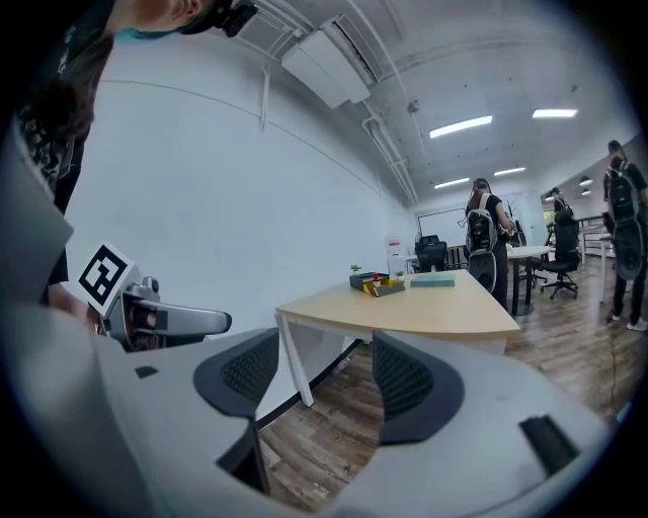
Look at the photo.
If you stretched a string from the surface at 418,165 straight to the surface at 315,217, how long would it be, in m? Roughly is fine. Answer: 5.1
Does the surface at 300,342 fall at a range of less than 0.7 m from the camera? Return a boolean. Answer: false
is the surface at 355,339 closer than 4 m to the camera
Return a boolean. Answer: true
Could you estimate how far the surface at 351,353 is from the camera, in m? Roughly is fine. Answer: 1.4
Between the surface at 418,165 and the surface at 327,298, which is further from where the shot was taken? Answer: surface at 418,165
